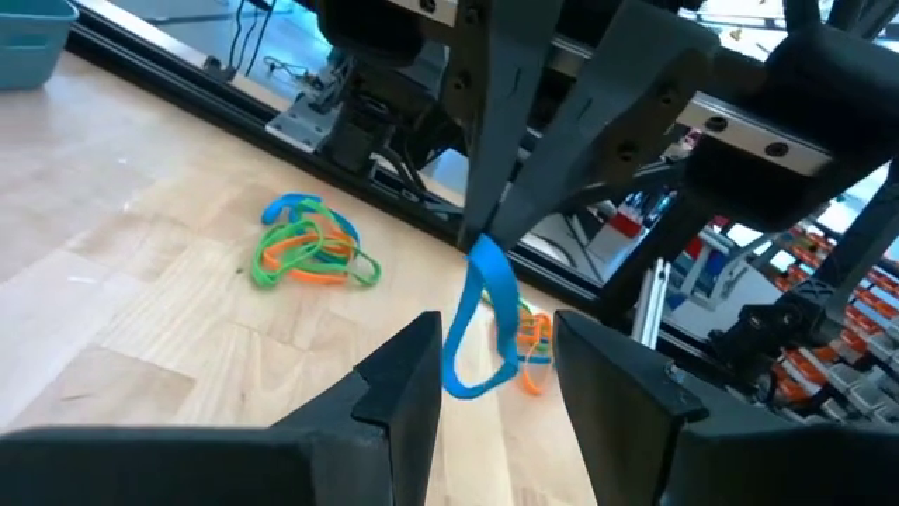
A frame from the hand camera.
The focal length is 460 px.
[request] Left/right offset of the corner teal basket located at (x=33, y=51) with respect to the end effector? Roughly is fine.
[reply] 297 mm left
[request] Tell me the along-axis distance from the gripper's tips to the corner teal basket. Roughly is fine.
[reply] Roughly 239 mm
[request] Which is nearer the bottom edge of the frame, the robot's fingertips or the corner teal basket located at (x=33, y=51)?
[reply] The robot's fingertips
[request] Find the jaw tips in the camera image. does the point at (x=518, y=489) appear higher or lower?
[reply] Lower
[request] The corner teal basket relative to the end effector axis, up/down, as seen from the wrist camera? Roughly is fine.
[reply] 82 mm up
